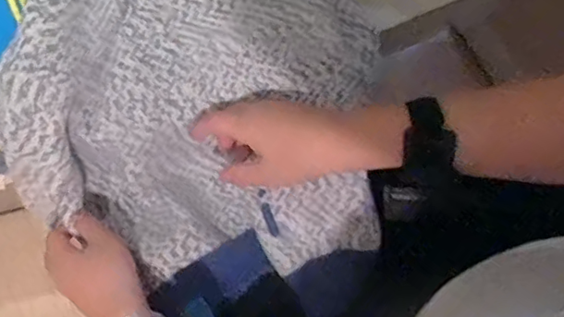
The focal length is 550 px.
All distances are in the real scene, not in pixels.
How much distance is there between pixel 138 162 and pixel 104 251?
0.089 meters

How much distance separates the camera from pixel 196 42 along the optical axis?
51.5 centimetres

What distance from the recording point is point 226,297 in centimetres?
54.5

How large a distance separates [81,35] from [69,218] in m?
0.182

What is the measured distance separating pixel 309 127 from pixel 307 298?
0.617 ft

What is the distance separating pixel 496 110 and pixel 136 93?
30.6 centimetres

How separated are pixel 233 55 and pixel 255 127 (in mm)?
88

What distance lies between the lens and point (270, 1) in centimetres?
51.8

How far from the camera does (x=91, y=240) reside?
1.659ft

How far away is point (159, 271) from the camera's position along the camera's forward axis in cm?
53.8

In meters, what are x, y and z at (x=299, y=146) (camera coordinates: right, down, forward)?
(0.011, -0.011, 0.456)

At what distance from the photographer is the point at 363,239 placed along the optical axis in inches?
21.83

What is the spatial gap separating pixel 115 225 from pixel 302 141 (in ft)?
0.783

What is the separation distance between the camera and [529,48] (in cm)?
89.9

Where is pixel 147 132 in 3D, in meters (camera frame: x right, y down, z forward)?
(-0.131, -0.026, 0.511)

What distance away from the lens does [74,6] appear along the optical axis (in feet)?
1.538

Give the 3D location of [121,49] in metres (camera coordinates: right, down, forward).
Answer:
(-0.156, -0.105, 0.504)

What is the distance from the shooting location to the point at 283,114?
0.476m
